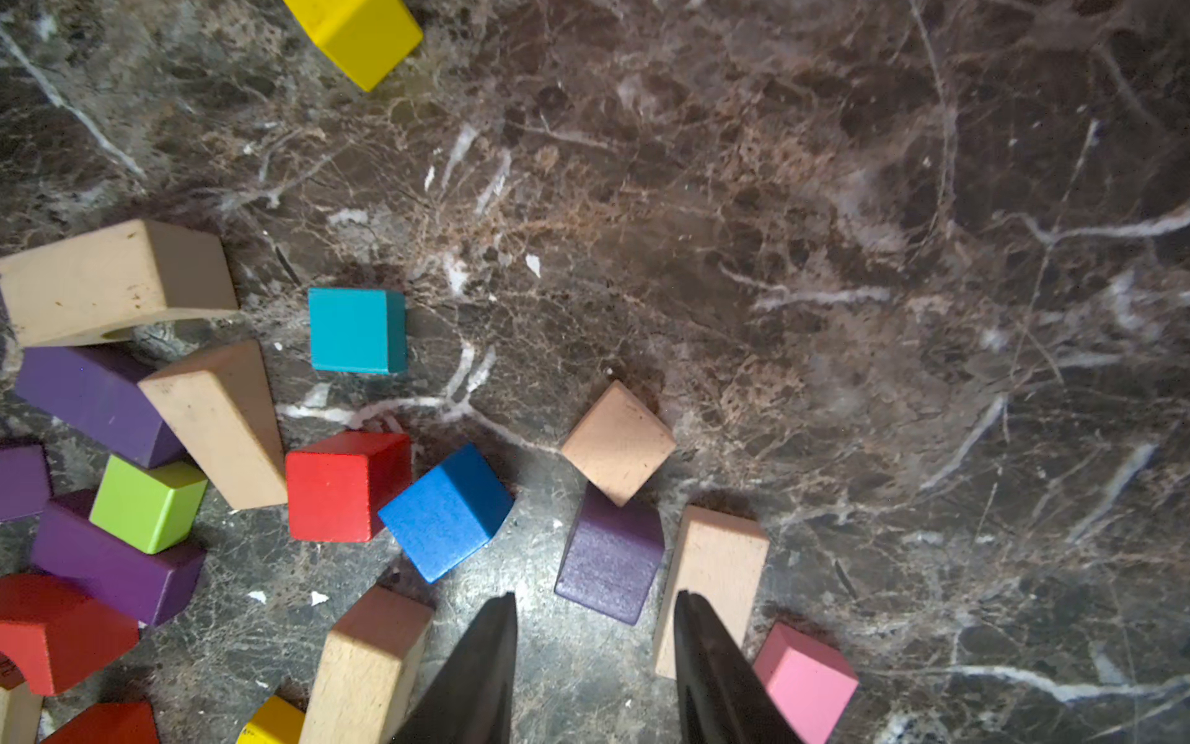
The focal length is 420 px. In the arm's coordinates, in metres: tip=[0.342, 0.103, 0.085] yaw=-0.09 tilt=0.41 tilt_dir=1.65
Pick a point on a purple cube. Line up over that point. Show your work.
Purple cube: pixel (609, 557)
Where the gripper would land: (602, 537)
Error right in the picture ≈ 0.003 m
Error up in the picture ≈ -0.006 m
Picture right, in the arm's axes = (cos(yaw), sin(yaw)) = (cos(-0.09), sin(-0.09)) = (0.996, -0.090)
Picture up, in the arm's axes = (-sin(yaw), cos(yaw)) = (0.090, 0.996)
Move = error right × picture right + error up × picture up = 0.003 × (0.996, -0.090) + (-0.006) × (0.090, 0.996) = (0.002, -0.006) m
New position = tip + move = (0.342, 0.103) + (0.002, -0.006) = (0.344, 0.097) m
Distance to move = √(0.002² + (-0.006)²) = 0.006 m
Already lined up (within 0.02 m)? 0.006 < 0.02, so yes
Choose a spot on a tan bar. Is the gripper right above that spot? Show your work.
Tan bar: pixel (712, 580)
Where the gripper would land: (602, 537)
Error right in the picture ≈ 0.040 m
Error up in the picture ≈ -0.019 m
Picture right, in the arm's axes = (cos(yaw), sin(yaw)) = (cos(-0.09), sin(-0.09)) = (0.996, -0.090)
Picture up, in the arm's axes = (-sin(yaw), cos(yaw)) = (0.090, 0.996)
Move = error right × picture right + error up × picture up = 0.040 × (0.996, -0.090) + (-0.019) × (0.090, 0.996) = (0.038, -0.023) m
New position = tip + move = (0.342, 0.103) + (0.038, -0.023) = (0.380, 0.080) m
Distance to move = √(0.038² + (-0.023)²) = 0.044 m
Lined up (within 0.02 m)? 0.044 ≥ 0.02, so no
